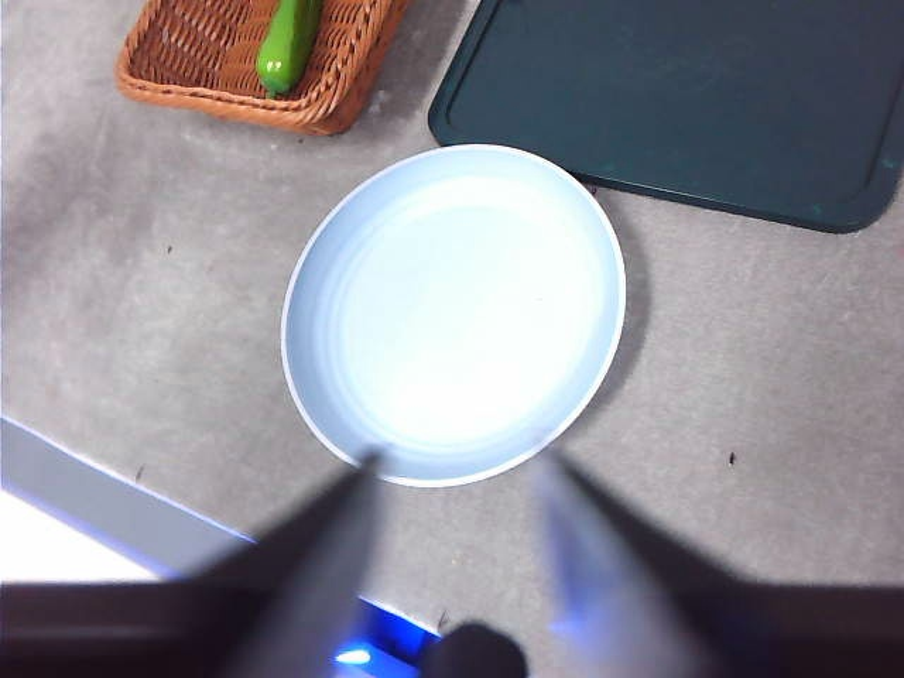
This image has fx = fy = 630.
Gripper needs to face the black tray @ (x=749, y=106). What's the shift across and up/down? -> right: 16 centimetres and up: 6 centimetres
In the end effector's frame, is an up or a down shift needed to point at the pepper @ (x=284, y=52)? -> up
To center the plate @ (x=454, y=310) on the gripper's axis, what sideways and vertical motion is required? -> left: 1 centimetre and down: 5 centimetres
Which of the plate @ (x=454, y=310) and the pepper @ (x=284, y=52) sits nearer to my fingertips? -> the plate
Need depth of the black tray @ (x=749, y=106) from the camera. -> 35 centimetres
